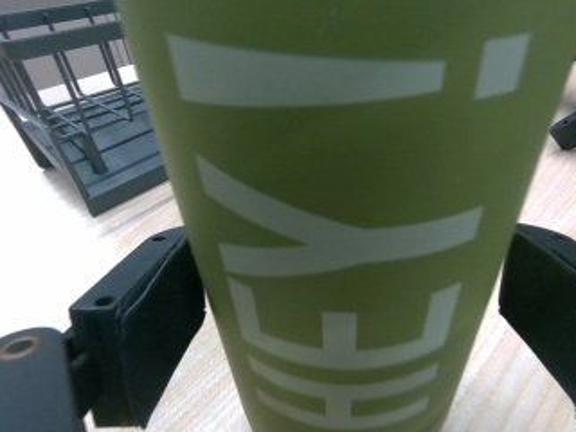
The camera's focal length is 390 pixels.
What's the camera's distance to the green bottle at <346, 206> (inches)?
1.9 inches
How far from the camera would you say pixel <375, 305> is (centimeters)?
6.0 centimeters
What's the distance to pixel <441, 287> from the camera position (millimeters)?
60 millimeters
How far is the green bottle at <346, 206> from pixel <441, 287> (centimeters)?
2.4 centimeters
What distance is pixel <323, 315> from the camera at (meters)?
0.062 meters
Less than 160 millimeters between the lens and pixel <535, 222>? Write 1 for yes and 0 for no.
0
